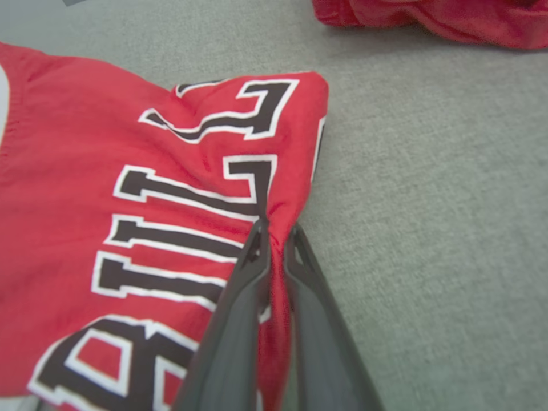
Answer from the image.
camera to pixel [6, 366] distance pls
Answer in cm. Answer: 8 cm
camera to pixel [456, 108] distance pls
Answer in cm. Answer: 12 cm
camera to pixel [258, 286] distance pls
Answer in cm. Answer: 7 cm
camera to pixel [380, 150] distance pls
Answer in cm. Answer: 12 cm
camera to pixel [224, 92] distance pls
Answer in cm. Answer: 11 cm
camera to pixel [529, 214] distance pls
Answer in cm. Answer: 9 cm
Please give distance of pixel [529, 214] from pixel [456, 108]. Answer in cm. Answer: 5 cm
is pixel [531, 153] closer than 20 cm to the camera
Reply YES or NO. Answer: YES
